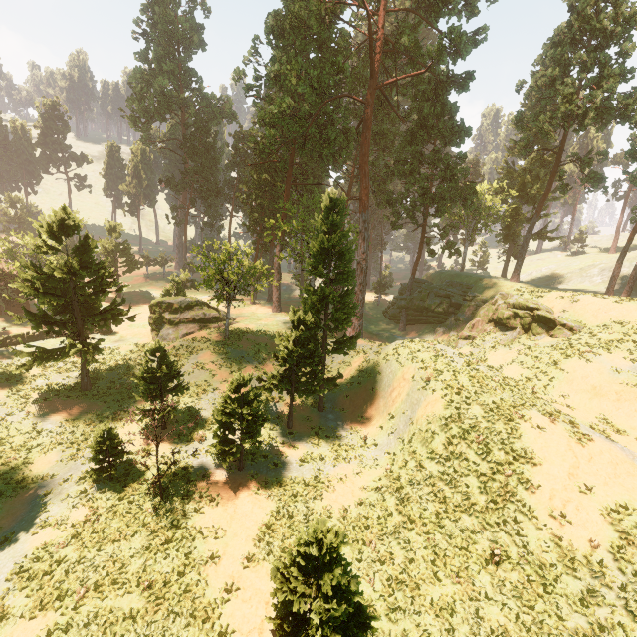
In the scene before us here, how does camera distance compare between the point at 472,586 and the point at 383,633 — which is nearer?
the point at 383,633

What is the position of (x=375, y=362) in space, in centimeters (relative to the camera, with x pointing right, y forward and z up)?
(474, 2641, -367)

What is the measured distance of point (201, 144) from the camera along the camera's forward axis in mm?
58531

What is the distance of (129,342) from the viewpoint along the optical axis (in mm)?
35156

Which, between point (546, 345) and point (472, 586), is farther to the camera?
point (546, 345)

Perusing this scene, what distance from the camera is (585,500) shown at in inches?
530

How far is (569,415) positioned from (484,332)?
44.2 feet

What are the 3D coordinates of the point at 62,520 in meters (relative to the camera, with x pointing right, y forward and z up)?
(-12.18, 15.14, -9.58)

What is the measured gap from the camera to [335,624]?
25.9 ft

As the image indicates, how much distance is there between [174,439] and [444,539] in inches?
640

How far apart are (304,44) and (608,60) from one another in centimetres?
2901

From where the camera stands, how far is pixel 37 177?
7606 centimetres

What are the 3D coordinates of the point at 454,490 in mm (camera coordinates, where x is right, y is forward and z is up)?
(6695, 15695, -8461)

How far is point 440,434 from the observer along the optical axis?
18.1 metres

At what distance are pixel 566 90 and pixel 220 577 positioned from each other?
45147mm

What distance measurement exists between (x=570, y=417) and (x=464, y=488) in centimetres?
787

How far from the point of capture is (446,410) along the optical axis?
18828 mm

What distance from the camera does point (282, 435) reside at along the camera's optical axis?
2212 centimetres

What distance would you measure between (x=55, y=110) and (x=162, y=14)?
4243cm

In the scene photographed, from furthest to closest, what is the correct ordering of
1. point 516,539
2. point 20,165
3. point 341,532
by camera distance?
point 20,165 → point 516,539 → point 341,532

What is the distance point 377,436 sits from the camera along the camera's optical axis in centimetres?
2216

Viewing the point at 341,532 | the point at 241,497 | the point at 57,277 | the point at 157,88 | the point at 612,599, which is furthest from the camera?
the point at 157,88

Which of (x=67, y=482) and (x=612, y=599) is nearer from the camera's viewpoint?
(x=612, y=599)
